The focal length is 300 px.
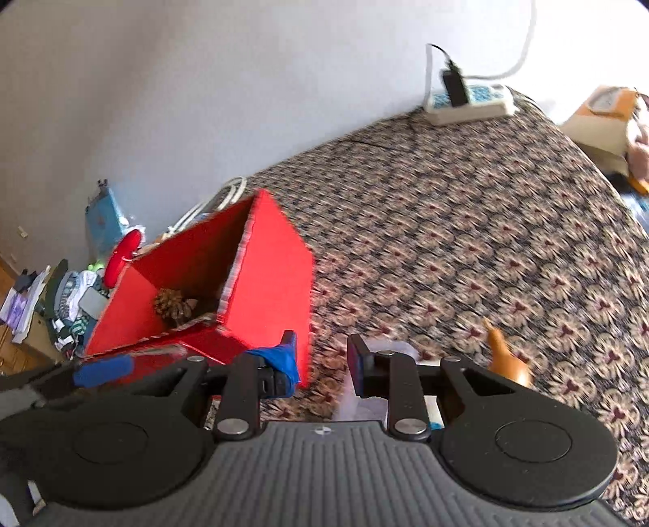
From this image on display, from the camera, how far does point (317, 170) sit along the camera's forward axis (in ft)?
2.014

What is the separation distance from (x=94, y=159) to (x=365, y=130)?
88.0cm

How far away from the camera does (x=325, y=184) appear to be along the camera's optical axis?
21.90 inches

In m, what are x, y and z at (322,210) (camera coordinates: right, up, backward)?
(-0.005, 0.092, -0.504)

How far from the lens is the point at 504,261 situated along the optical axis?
0.919ft

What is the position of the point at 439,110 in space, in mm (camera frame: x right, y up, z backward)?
(212, 287, -483)

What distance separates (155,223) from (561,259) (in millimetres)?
1096

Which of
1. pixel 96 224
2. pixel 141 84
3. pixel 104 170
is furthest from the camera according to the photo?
pixel 96 224

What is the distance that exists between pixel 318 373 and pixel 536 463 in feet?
0.930

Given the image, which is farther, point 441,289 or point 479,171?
point 479,171

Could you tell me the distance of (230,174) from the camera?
789mm

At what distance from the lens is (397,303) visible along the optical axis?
1.037 ft

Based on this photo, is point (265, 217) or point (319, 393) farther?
point (265, 217)

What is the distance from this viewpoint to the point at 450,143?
0.457 meters

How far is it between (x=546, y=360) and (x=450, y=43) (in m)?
0.618

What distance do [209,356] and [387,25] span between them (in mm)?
659

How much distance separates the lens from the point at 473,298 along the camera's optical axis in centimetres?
27.4

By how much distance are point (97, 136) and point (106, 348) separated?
29.54 inches

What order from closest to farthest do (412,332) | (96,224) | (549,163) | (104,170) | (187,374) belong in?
(187,374), (412,332), (549,163), (104,170), (96,224)

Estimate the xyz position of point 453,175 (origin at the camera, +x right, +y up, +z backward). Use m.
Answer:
(0.185, 0.130, -0.398)

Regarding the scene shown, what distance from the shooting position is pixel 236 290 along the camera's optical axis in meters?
0.244

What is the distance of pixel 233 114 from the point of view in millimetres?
657
